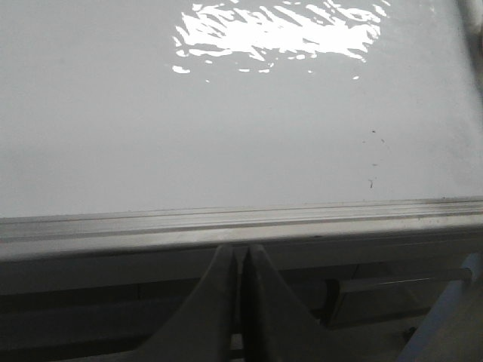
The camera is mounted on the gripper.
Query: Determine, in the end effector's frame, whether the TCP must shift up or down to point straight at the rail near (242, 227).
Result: Down
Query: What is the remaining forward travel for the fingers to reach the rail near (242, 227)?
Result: 7.6 cm
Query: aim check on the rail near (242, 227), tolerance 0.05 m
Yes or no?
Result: Yes
